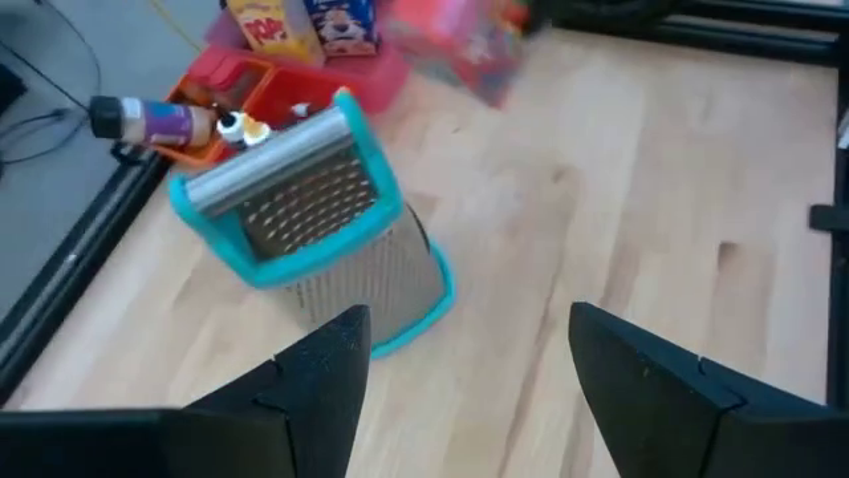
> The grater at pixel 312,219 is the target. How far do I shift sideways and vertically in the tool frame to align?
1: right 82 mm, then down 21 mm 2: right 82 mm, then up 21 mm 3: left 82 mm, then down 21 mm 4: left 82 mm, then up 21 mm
3
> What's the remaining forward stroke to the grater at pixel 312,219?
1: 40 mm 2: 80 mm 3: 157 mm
3
